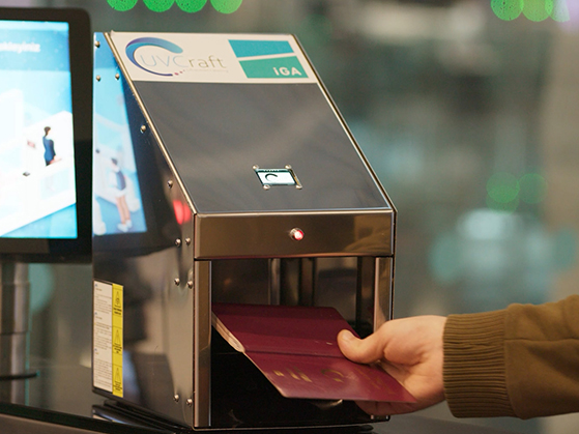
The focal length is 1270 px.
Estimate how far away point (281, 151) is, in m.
1.133
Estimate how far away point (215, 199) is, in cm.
107.7
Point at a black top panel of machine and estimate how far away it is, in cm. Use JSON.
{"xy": [261, 142], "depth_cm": 113.6}
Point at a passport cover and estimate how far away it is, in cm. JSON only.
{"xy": [304, 353], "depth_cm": 107.5}
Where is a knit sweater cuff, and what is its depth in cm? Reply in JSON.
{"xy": [475, 366], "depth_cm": 108.2}
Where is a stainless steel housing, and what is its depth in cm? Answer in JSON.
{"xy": [233, 238], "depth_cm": 106.7}
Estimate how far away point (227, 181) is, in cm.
109.8
